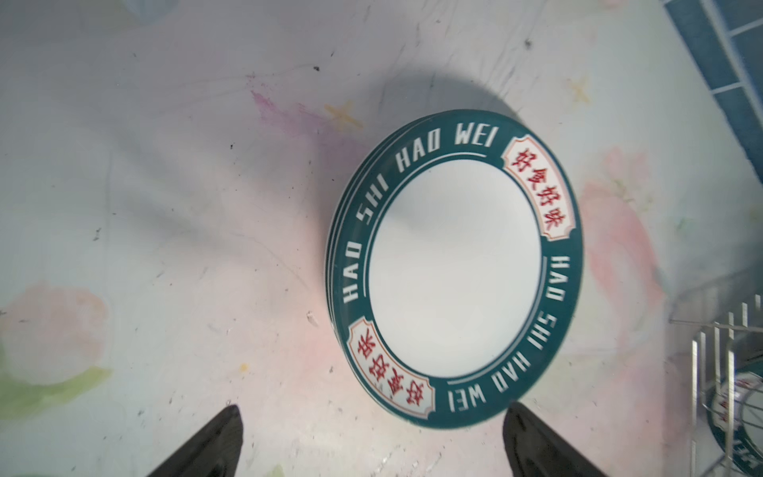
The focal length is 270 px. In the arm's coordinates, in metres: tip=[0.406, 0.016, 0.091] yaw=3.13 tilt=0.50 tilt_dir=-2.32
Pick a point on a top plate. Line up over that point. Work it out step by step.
Top plate: at (454, 254)
Where the gripper would land: (324, 334)
Error right in the picture ≈ 0.089 m
Error up in the picture ≈ 0.045 m
Picture right, in the arm's axes = (cos(yaw), sin(yaw)) = (cos(3.13), sin(3.13)) = (-1.000, 0.012)
Picture up, in the arm's axes = (-sin(yaw), cos(yaw)) = (-0.012, -1.000)
Move = error right × picture right + error up × picture up = 0.089 × (-1.000, 0.012) + 0.045 × (-0.012, -1.000) = (-0.090, -0.044) m
New position = tip + move = (0.406, 0.016) + (-0.090, -0.044) = (0.316, -0.028) m
Length of the move = √((-0.090)² + (-0.044)²) = 0.100 m
Lined up before the move (within 0.02 m)? 0.100 ≥ 0.02, so no
